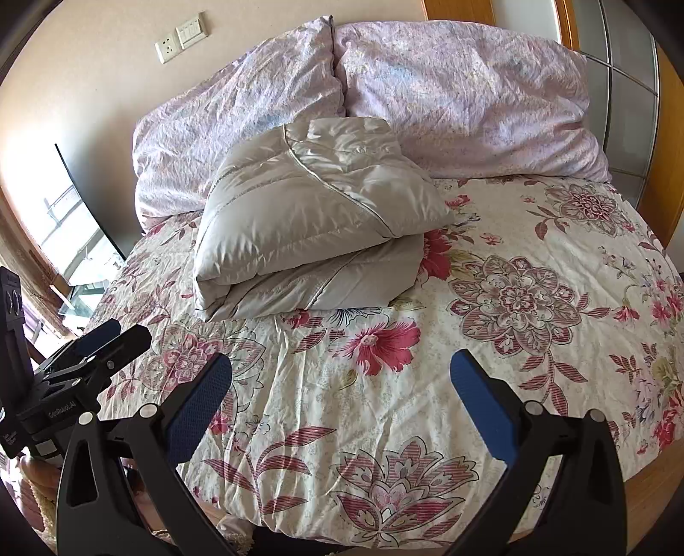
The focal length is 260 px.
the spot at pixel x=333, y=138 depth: 324 mm
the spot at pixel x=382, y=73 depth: 357 mm
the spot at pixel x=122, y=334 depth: 122 mm
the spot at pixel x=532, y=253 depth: 262 mm
